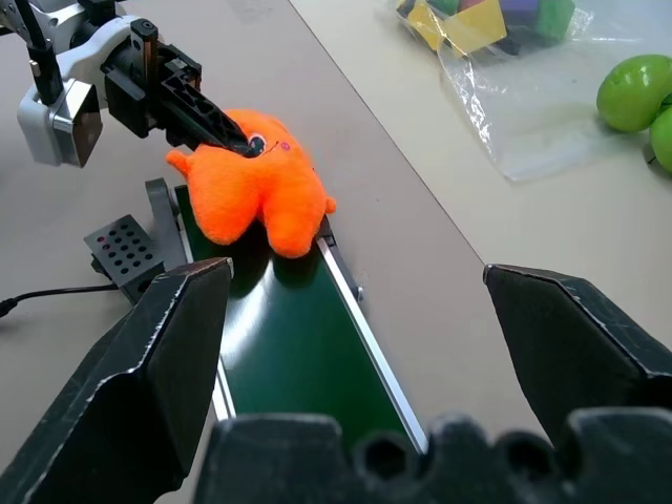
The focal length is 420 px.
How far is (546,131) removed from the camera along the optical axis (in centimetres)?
41.9

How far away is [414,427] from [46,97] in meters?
0.25

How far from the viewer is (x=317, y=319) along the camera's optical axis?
23.9 centimetres

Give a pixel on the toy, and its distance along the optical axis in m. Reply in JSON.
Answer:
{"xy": [258, 189], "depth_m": 0.251}

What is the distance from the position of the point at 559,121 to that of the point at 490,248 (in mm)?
187

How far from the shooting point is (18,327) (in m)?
0.28

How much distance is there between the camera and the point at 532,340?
3.26 inches

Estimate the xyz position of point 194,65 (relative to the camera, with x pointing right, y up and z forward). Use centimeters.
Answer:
(-8.8, 11.9, 27.0)

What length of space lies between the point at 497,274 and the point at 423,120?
367mm

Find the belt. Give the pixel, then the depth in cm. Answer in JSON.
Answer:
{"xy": [290, 345], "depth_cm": 22.7}

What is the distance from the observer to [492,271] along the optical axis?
0.10 meters

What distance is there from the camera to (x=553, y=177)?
15.29 inches

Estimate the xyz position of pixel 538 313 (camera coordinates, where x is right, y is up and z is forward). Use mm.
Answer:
(40, -12, 80)

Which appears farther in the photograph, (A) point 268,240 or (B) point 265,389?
(A) point 268,240

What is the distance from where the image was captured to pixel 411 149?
408 millimetres

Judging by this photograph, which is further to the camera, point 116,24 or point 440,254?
point 440,254

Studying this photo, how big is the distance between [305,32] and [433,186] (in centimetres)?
28.8

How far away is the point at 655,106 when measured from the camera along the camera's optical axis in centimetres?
38.7

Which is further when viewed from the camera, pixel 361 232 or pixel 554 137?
pixel 554 137
